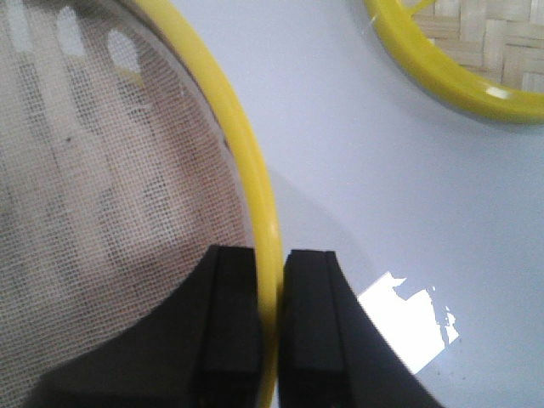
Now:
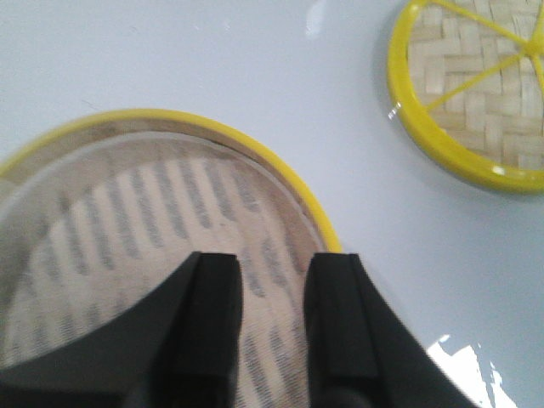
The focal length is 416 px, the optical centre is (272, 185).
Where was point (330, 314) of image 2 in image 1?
on the gripper
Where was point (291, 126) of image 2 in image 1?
[233, 32]
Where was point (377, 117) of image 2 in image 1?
[347, 24]
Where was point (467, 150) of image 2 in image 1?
[460, 66]
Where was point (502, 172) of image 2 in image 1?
[501, 95]
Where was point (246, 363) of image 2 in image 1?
hidden
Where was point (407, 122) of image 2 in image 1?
[385, 30]
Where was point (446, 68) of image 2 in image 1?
out of view
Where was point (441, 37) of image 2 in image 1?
out of view
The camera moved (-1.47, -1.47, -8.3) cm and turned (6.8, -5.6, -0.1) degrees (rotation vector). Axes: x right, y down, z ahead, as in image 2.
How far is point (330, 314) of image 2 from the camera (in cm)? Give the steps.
In image 1: it moves with the camera, so can't triangulate
Estimated depth ≈ 8.8 cm
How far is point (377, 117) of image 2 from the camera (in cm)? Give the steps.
In image 1: (347, 24)
Lens distortion: small
Without the rotation = (347, 24) rotated by (-6.8, 5.6, 0.1) degrees = (386, 76)
Disparity in y = 76 - 117 = -41 px
Pixels from centre = 76 - 185 = -109 px
Depth = (focal length × move down - pixels from centre × move ahead) / disparity = (416 × (-1.47) - (-109) × (-8.3)) / (-41) = (-611.52 - 904.7) / (-41) = -1516.22 / (-41) = 37.0 cm
